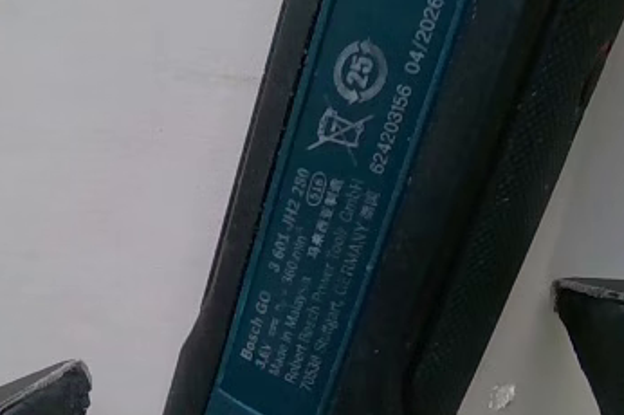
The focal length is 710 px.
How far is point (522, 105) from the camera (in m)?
0.074
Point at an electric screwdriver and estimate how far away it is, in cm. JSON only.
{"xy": [455, 8], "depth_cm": 7.0}
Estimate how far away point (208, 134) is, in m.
0.115
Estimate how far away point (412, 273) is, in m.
0.077
